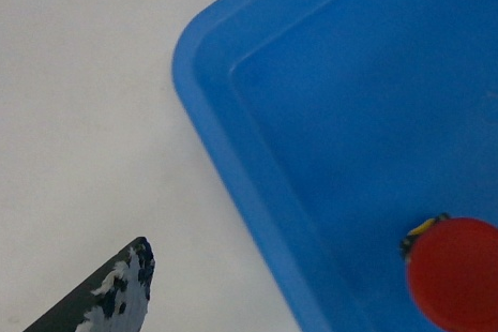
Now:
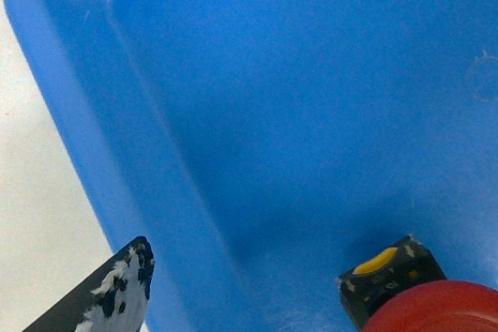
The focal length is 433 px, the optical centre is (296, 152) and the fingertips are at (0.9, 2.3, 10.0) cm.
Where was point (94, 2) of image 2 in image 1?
[222, 77]
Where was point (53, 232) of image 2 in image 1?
[200, 230]
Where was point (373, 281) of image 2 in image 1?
[420, 238]
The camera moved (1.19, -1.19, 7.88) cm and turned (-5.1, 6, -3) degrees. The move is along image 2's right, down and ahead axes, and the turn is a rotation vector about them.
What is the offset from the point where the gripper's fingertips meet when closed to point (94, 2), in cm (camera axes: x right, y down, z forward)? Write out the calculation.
In image 1: (222, 77)
Lens distortion: small
Corrected for the turn = (222, 77) rotated by (5.1, -6, 3) degrees = (178, 29)
Parallax in x = 178 - 94 = 84 px
Pixels from centre = 178 - 296 = -118 px
Depth = (focal length × move right - pixels from centre × move ahead) / parallax = (433 × 1.19 - (-118) × 7.88) / 84 = (515.27 - (-929.84)) / 84 = 1445.11 / 84 = 17.2 cm
Right of the camera = (x - centre x) × depth / focal length = (94 - 296) × 17.2 / 433 = -8.0 cm
Down from the camera = (y - centre y) × depth / focal length = (2 - 152) × 17.2 / 433 = -6.0 cm
Offset = (right, down, depth) - fingertips = (-8.0, -6.0, 17.2) - (0.9, 2.3, 10.0) = (-8.9, -8.3, 7.2) cm
Between the fingers? no
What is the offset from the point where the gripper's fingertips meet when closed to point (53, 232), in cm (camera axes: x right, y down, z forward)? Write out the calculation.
In image 1: (200, 230)
Lens distortion: small
Corrected for the turn = (200, 230) rotated by (5.1, -6, 3) degrees = (149, 186)
Parallax in x = 149 - 53 = 96 px
Pixels from centre = 149 - 296 = -147 px
Depth = (focal length × move right - pixels from centre × move ahead) / parallax = (433 × 1.19 - (-147) × 7.88) / 96 = (515.27 - (-1158.36)) / 96 = 1673.63 / 96 = 17.4 cm
Right of the camera = (x - centre x) × depth / focal length = (53 - 296) × 17.4 / 433 = -9.8 cm
Down from the camera = (y - centre y) × depth / focal length = (232 - 152) × 17.4 / 433 = 3.2 cm
Offset = (right, down, depth) - fingertips = (-9.8, 3.2, 17.4) - (0.9, 2.3, 10.0) = (-10.7, 0.9, 7.4) cm
Between the fingers? no
